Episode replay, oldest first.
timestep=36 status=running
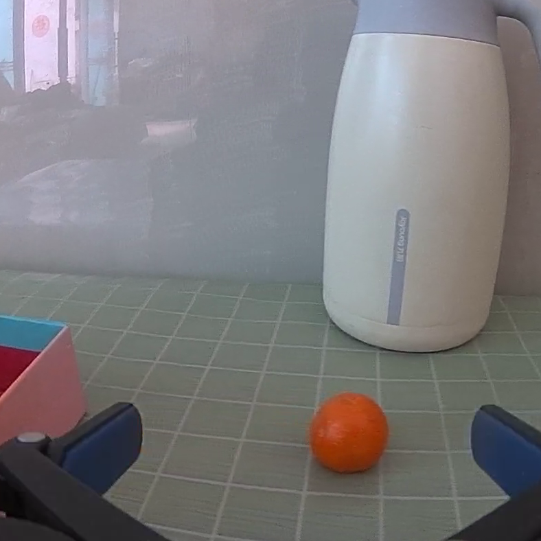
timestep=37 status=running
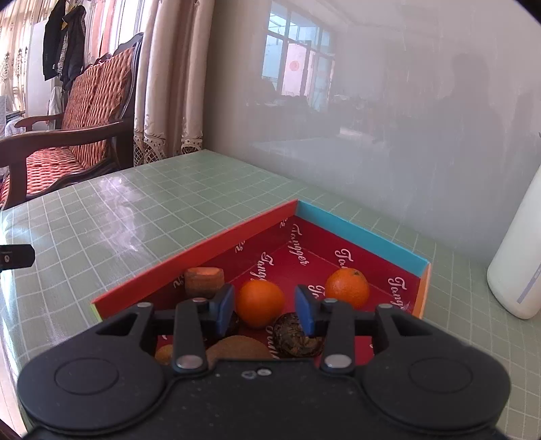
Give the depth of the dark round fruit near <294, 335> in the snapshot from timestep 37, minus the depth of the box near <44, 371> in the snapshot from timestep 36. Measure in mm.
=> -59
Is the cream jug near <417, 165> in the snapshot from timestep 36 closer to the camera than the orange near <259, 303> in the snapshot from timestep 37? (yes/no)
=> No.
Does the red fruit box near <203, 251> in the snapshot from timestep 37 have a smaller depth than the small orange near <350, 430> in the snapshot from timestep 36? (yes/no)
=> Yes.
